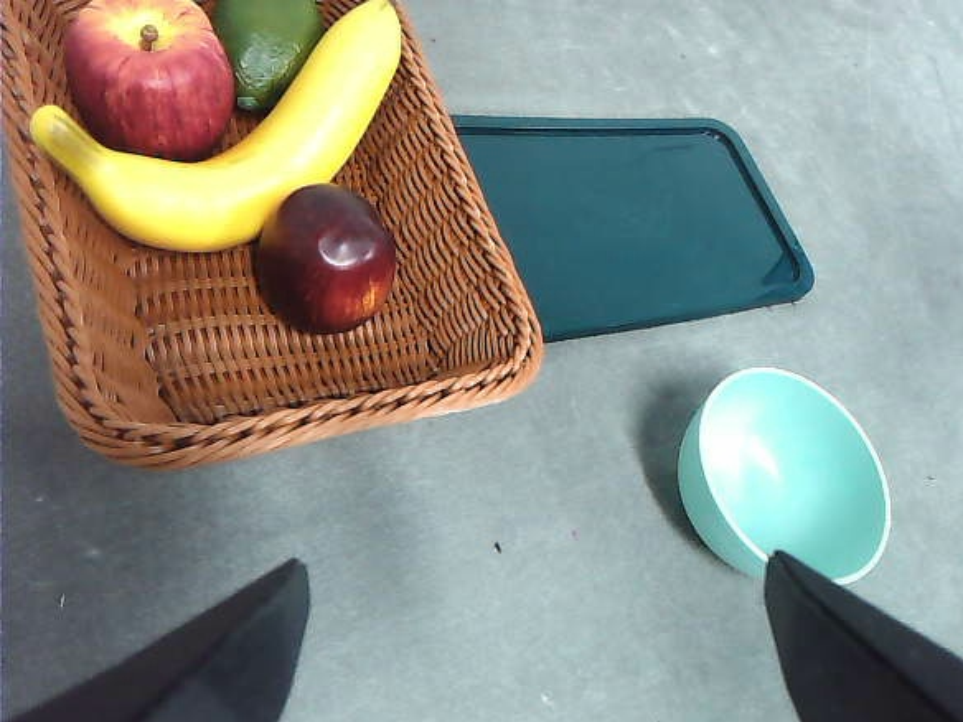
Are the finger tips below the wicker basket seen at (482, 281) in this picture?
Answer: yes
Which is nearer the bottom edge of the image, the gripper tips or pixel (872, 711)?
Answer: pixel (872, 711)
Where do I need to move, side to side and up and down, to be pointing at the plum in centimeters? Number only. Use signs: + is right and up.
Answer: -9.4, +1.5
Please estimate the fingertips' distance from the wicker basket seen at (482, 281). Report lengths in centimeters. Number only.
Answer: 26.3
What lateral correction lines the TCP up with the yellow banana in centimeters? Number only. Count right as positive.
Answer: -13.6
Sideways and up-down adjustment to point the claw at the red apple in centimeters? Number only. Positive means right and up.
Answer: -16.6, +8.7
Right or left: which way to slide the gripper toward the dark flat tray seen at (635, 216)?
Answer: right
